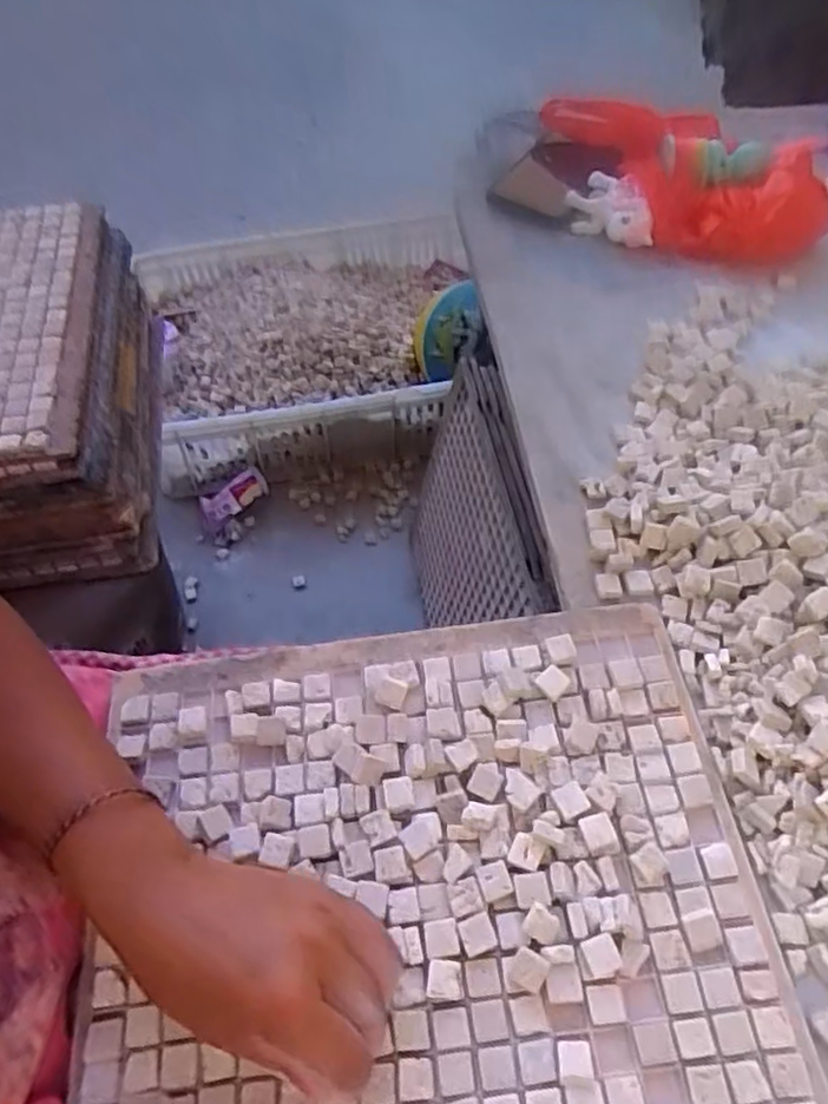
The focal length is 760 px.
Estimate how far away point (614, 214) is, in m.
0.659
